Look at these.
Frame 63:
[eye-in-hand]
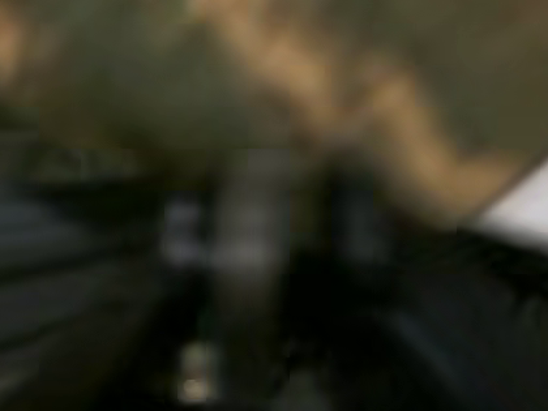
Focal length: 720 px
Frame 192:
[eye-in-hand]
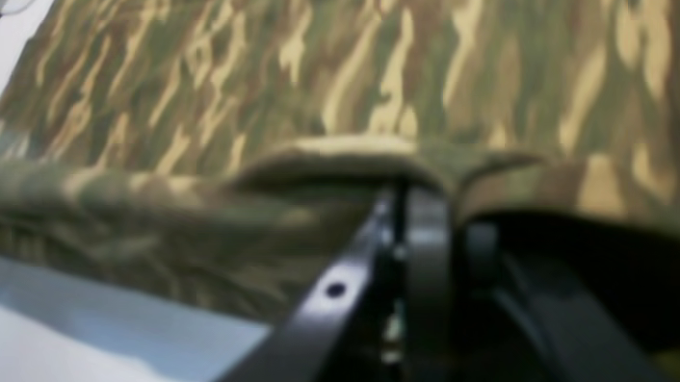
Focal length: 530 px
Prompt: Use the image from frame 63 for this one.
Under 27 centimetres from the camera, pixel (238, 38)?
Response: Yep

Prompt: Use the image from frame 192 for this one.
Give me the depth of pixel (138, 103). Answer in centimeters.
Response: 43.6

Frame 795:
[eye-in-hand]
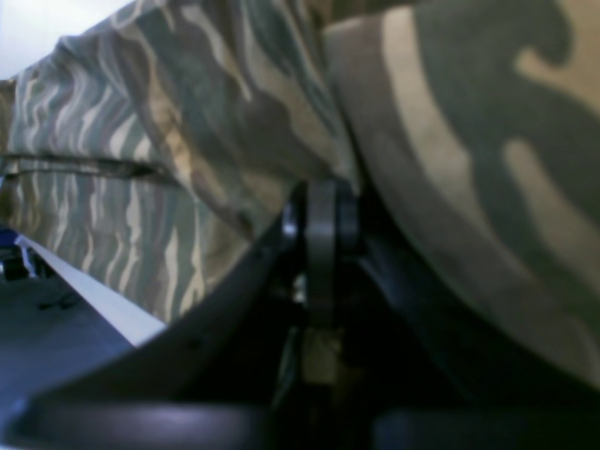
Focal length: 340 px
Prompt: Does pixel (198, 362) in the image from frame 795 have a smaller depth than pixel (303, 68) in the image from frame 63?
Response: Yep

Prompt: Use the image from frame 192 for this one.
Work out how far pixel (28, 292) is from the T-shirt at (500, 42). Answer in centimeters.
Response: 35.9

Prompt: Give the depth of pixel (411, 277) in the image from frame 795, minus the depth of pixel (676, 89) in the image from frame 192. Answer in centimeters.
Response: -13.7

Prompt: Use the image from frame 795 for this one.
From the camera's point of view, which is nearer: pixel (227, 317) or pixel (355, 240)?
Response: pixel (227, 317)

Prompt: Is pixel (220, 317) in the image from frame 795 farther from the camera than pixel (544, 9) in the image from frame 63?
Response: Nope

